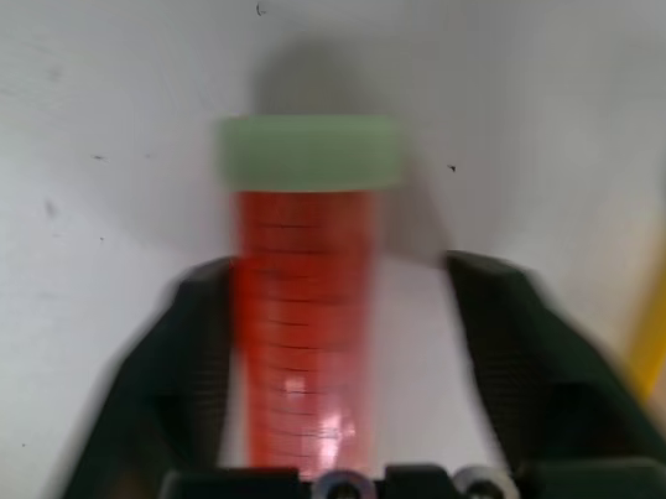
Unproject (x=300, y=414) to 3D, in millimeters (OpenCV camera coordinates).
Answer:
(-7, 36, 106)

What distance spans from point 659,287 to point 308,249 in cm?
8.5

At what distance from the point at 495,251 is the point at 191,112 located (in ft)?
0.245

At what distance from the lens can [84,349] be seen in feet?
0.394

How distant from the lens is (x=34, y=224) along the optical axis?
0.111m

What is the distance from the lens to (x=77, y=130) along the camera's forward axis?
105 millimetres

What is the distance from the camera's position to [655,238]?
0.378 feet

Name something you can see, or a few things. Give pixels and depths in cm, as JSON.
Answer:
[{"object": "red tube", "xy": [306, 325], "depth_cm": 9.9}]

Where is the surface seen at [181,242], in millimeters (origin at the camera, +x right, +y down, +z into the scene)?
(-35, -2, 111)

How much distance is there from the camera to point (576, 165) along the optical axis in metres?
0.110

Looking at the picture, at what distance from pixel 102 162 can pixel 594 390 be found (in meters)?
0.104

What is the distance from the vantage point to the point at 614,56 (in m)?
0.104

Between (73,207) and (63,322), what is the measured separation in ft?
0.099

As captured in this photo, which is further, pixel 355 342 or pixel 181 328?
pixel 355 342

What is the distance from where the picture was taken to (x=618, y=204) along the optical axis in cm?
11.3

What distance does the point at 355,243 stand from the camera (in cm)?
9.6

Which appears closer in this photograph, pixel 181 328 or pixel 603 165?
pixel 181 328
